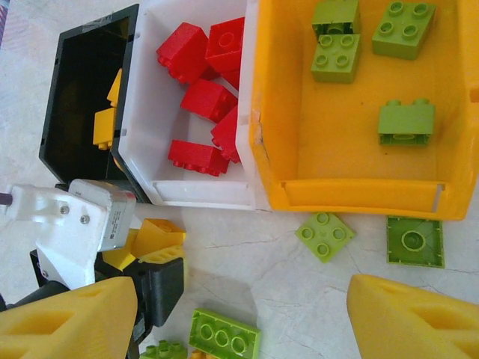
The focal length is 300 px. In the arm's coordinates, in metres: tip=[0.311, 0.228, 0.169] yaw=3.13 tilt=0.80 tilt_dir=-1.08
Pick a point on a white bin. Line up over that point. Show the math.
White bin: at (150, 112)
Spot straight below the gripper: (330, 264)
Gap right in the picture ≈ -0.134 m
Gap up in the picture ≈ 0.133 m
Picture right, in the arm's axes = (cos(yaw), sin(yaw)) = (cos(3.13), sin(3.13)) = (-1.000, 0.012)
Picture up, in the arm's axes = (-sin(yaw), cos(yaw)) = (-0.012, -1.000)
Move = gap right * picture right + gap up * picture up = -0.134 * (-1.000, 0.012) + 0.133 * (-0.012, -1.000) = (0.132, -0.135) m
Target = tip + move = (0.311, 0.228) + (0.132, -0.135) = (0.443, 0.093) m
Length of the move = sqrt(0.132^2 + (-0.135)^2) = 0.189 m
Lined up already (within 0.02 m)? 0.189 >= 0.02, so no
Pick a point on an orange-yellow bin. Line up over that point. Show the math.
Orange-yellow bin: at (352, 153)
Spot straight below the gripper: (330, 264)
Gap right in the picture ≈ 0.025 m
Gap up in the picture ≈ 0.084 m
Picture right, in the arm's axes = (cos(yaw), sin(yaw)) = (cos(3.13), sin(3.13)) = (-1.000, 0.012)
Picture up, in the arm's axes = (-sin(yaw), cos(yaw)) = (-0.012, -1.000)
Move = gap right * picture right + gap up * picture up = 0.025 * (-1.000, 0.012) + 0.084 * (-0.012, -1.000) = (-0.026, -0.084) m
Target = tip + move = (0.311, 0.228) + (-0.026, -0.084) = (0.285, 0.144) m
Length of the move = sqrt((-0.026)^2 + (-0.084)^2) = 0.088 m
Lined up already (within 0.02 m)? 0.088 >= 0.02, so no
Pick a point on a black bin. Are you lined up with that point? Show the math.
Black bin: at (75, 67)
Spot straight below the gripper: (330, 264)
Gap right in the picture ≈ -0.246 m
Gap up in the picture ≈ 0.213 m
Picture right, in the arm's axes = (cos(yaw), sin(yaw)) = (cos(3.13), sin(3.13)) = (-1.000, 0.012)
Picture up, in the arm's axes = (-sin(yaw), cos(yaw)) = (-0.012, -1.000)
Move = gap right * picture right + gap up * picture up = -0.246 * (-1.000, 0.012) + 0.213 * (-0.012, -1.000) = (0.243, -0.216) m
Target = tip + move = (0.311, 0.228) + (0.243, -0.216) = (0.554, 0.012) m
Length of the move = sqrt(0.243^2 + (-0.216)^2) = 0.325 m
Lined up (within 0.02 m)? 0.325 >= 0.02, so no
